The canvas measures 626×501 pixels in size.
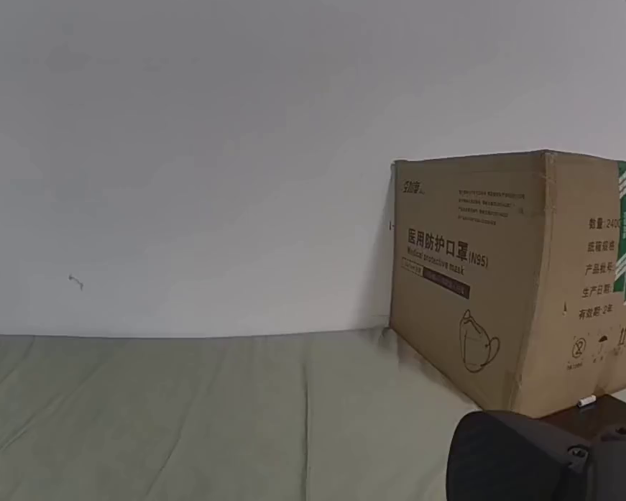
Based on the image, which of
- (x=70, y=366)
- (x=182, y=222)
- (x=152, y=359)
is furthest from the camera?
(x=182, y=222)

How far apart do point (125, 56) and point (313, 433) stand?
103.0 centimetres

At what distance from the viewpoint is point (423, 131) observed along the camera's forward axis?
1.19 m

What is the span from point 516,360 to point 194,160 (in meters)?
0.90

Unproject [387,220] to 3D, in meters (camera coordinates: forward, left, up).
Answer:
(1.216, -0.225, 0.087)

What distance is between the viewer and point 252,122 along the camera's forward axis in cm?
107.1

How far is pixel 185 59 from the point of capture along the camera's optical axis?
99.6cm

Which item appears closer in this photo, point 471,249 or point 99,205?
point 471,249

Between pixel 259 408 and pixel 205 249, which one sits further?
pixel 205 249

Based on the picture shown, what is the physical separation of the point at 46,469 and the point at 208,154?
84.5 centimetres

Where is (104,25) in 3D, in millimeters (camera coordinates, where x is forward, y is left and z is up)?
(917, 555, 635)

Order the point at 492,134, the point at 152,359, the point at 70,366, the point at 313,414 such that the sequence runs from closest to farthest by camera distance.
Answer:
the point at 313,414, the point at 70,366, the point at 152,359, the point at 492,134

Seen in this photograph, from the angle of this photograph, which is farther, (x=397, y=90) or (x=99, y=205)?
(x=397, y=90)

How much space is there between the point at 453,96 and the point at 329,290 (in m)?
0.71

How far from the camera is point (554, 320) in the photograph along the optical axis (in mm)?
673

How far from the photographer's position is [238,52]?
1.03 metres

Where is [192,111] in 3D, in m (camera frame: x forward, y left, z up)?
(1.024, 0.314, 0.378)

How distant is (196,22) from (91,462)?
108.5cm

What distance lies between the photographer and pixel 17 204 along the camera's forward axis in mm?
926

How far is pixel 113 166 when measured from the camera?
98.8 cm

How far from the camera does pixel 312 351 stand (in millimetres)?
1051

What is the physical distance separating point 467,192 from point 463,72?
1.854 feet

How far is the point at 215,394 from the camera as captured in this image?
792 millimetres
